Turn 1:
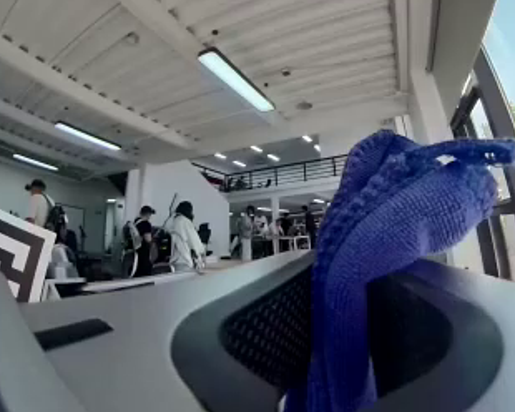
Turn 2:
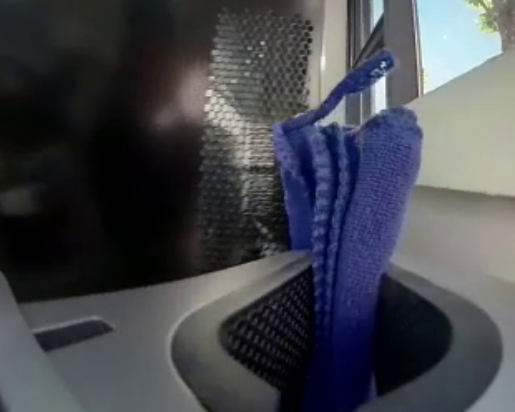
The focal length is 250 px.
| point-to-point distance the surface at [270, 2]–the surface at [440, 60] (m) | 0.96 |
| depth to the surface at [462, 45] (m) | 0.54 |
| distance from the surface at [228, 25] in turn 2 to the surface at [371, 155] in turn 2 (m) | 0.12 |
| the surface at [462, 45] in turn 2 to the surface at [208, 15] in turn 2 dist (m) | 0.92 |
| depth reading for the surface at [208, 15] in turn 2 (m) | 0.13 |
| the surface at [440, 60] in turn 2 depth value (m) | 0.66 |
